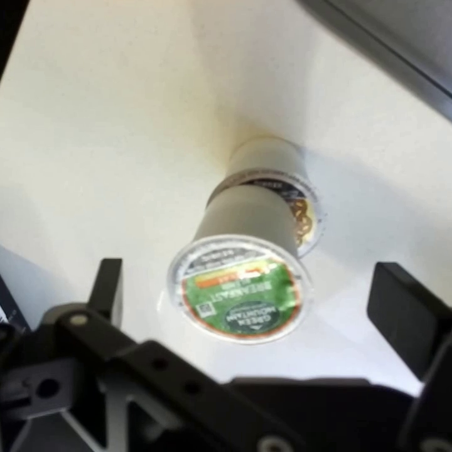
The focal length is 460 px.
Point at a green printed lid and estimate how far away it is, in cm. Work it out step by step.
Pixel: (238, 281)
Endpoints: (171, 265), (307, 310)
Apparent size = √((307 − 171)² + (310 − 265)²) = 143 px
Real size ≈ 4.7 cm
Distance = focal length × real size ÷ apparent size = 460 × 4.7 ÷ 143 = 15.1 cm
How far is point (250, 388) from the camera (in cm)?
9.1
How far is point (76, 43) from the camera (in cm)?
21.0
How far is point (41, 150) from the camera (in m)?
0.248
